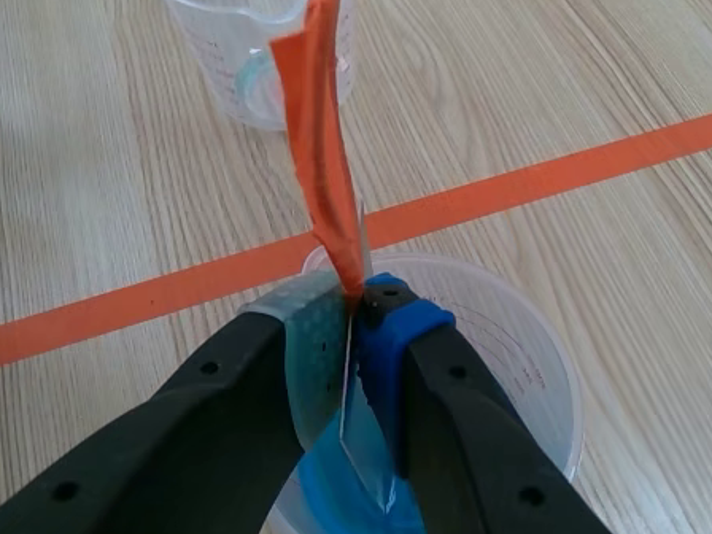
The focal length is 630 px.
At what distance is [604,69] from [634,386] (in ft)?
0.602

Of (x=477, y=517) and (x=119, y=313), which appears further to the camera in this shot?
(x=119, y=313)

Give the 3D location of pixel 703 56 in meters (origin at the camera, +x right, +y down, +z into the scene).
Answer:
(0.196, -0.119, 0.336)

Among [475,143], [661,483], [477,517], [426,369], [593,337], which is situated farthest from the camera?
[475,143]

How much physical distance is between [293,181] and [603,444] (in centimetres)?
18.9

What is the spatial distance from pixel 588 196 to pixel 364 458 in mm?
209

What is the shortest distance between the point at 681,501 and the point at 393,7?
0.996ft

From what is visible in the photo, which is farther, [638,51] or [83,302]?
[638,51]

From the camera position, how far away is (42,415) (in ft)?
0.883

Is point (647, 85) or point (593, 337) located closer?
point (593, 337)

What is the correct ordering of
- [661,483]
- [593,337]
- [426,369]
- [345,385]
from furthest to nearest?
[593,337]
[661,483]
[345,385]
[426,369]

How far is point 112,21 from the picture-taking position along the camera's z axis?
38.3 centimetres

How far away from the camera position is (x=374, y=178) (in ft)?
1.028

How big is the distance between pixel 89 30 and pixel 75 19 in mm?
15

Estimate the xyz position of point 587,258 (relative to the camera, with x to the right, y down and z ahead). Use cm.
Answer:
(10.7, -0.4, 28.1)

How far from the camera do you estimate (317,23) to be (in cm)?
10.1

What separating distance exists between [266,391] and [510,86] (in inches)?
11.16

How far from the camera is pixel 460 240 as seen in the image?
29.2 centimetres

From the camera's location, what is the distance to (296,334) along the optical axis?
10.6cm

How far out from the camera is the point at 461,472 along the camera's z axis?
7.1cm

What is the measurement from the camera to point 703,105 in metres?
0.319

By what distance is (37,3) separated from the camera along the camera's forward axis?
1.298 ft

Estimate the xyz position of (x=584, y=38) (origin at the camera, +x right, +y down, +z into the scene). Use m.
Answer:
(0.131, -0.131, 0.349)
